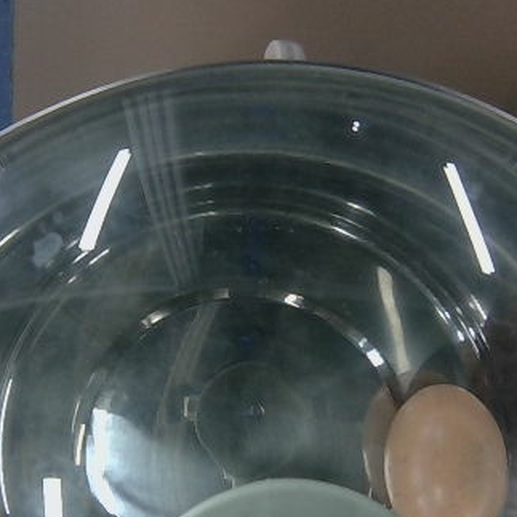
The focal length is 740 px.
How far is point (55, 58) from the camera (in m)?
0.32
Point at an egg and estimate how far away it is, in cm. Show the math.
Pixel: (445, 460)
Edge pixels: (384, 466), (506, 466)
Size in the image = 506 − 384 = 122 px
Real size ≈ 4.0 cm
Distance = focal length × real size ÷ size in the image = 740 × 4.0 ÷ 122 = 24.3 cm
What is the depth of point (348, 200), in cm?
21.7
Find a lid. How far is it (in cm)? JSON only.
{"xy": [183, 292], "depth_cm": 25.3}
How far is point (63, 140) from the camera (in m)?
0.19
